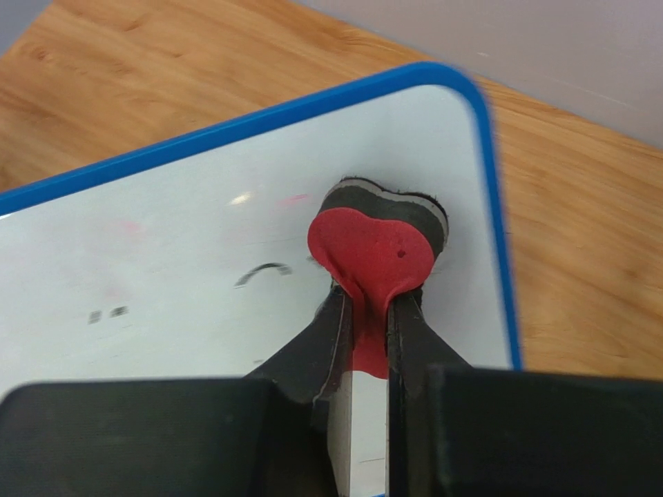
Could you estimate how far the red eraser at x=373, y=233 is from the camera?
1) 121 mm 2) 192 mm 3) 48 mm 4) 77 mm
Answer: 1
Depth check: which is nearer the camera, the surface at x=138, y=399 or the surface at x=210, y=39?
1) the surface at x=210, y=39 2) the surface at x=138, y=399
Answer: 2
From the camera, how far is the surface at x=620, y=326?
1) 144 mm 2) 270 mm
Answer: 2
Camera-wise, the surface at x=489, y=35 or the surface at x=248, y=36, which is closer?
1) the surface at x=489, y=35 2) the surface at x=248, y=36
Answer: 1
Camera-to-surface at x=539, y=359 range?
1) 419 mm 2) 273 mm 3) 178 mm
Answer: 2
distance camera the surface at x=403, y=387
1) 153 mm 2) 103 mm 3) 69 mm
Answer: 3
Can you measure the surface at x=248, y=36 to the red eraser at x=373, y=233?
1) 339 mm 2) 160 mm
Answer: 1
